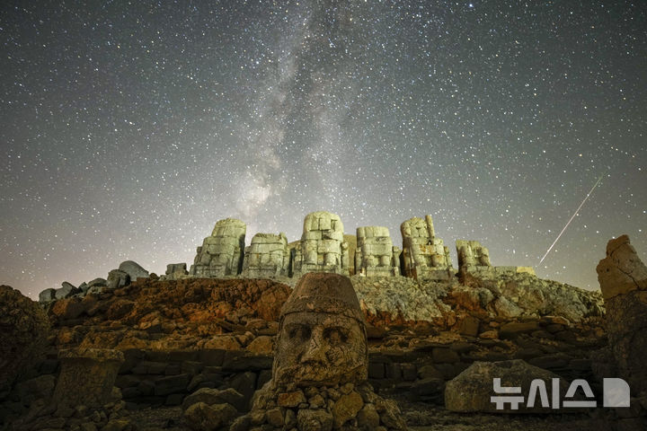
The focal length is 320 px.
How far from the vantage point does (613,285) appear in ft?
18.2

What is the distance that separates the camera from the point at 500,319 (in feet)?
39.7

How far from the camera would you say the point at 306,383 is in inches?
148

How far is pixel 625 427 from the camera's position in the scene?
13.3 feet

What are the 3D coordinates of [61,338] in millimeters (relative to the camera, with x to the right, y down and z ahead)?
(-8079, 3783, 9742)

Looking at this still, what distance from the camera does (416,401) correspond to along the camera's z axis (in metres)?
6.35

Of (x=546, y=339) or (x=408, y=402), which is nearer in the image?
(x=408, y=402)

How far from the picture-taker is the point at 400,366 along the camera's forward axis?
7.81 metres

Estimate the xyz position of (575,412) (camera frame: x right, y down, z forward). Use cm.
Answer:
(400, 313, 501)

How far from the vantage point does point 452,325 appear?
12188mm

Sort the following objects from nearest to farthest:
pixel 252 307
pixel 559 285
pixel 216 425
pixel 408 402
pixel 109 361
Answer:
pixel 216 425 < pixel 109 361 < pixel 408 402 < pixel 252 307 < pixel 559 285

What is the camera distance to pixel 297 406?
3658 millimetres

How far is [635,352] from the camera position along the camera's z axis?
4.92 metres

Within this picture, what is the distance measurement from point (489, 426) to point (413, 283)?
11.6 meters

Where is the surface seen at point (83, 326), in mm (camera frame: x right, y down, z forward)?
(-8223, 3796, 10805)

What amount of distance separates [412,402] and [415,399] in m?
0.10

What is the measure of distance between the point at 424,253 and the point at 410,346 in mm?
10230

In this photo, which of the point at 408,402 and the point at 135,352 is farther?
the point at 135,352

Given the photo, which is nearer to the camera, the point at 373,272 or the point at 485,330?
the point at 485,330

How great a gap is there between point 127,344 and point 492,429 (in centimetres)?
914

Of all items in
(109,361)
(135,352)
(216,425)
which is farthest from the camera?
(135,352)

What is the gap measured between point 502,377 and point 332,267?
12.9 meters

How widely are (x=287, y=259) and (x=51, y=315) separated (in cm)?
1104
